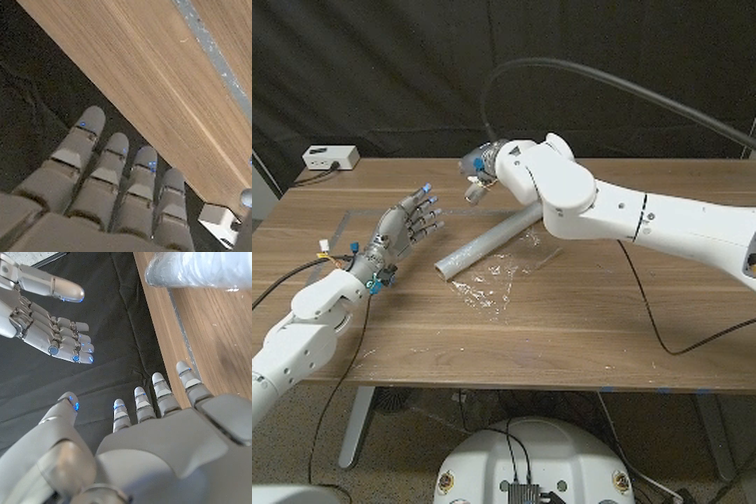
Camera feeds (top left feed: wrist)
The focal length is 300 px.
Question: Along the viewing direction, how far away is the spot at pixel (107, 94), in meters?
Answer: The camera is 0.542 m from the spot at pixel (107, 94).

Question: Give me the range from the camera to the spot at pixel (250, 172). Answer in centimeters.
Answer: Depth: 48.2 cm.

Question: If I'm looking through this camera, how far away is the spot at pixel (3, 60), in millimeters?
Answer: The camera is 488 mm from the spot at pixel (3, 60).

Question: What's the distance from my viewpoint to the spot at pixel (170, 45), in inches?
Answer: Looks like 14.6 in.

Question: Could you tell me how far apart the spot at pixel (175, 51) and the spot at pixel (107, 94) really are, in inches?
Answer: Just about 7.6 in.

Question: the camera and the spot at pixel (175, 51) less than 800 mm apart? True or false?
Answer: true

